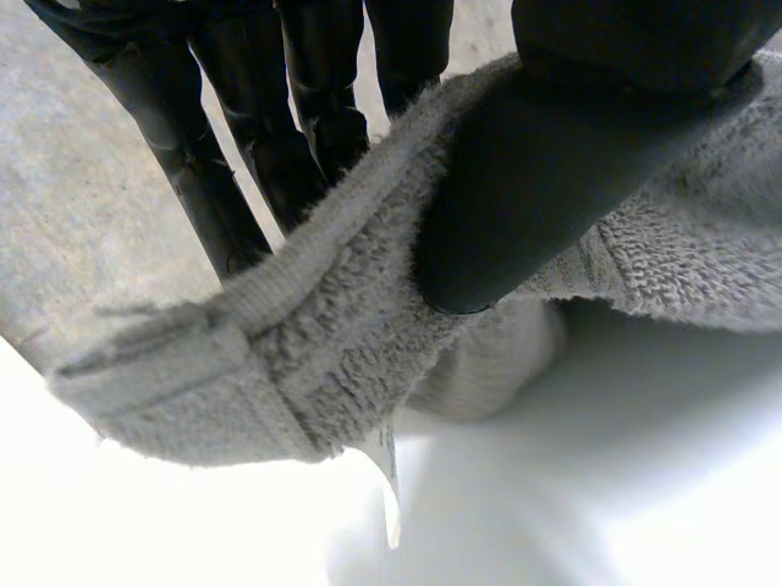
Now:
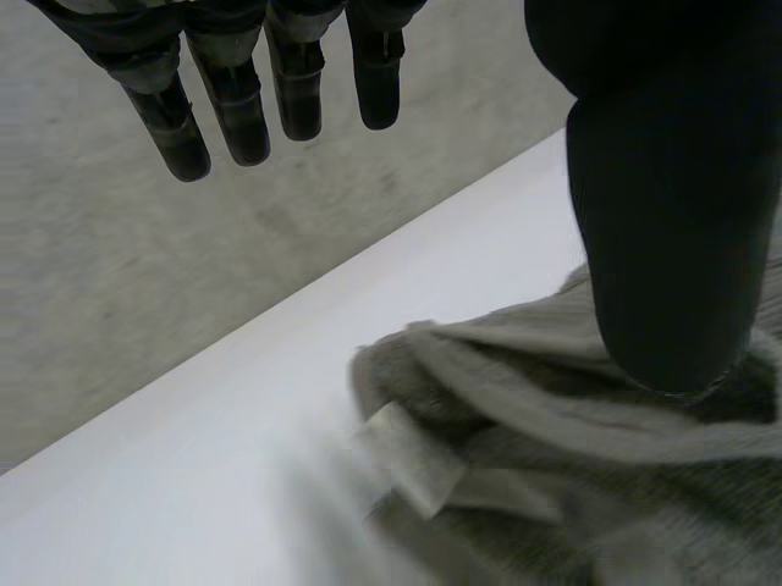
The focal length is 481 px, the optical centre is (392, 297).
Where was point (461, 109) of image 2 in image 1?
out of view
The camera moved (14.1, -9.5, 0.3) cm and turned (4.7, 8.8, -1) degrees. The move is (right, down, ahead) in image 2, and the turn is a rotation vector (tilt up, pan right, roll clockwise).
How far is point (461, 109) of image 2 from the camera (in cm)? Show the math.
Match in image 1: out of view, so can't triangulate
Depth by eye ≈ 77.8 cm
